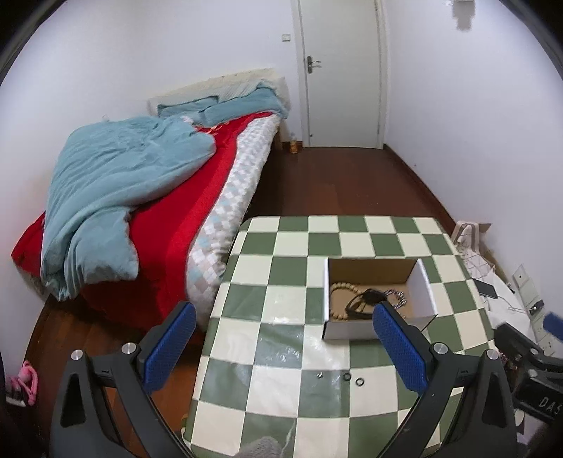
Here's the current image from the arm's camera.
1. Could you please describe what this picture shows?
A bedroom is seen from above a green-and-white checked surface holding an open box with jewellery-like items and a few small round objects, with robotic gripper parts at the bottom, a bed on the left and a white door at the back.
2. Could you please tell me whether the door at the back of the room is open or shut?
It is shut.
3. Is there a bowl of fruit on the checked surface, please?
No, there isn't.
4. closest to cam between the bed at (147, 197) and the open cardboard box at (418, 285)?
The open cardboard box
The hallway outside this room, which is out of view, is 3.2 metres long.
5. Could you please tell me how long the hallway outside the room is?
The hallway is 3.2 metres long.
